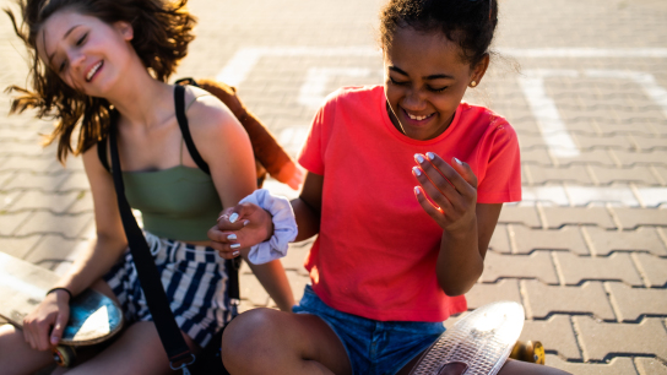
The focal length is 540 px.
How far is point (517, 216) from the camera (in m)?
2.98
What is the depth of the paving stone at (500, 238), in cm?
281.2
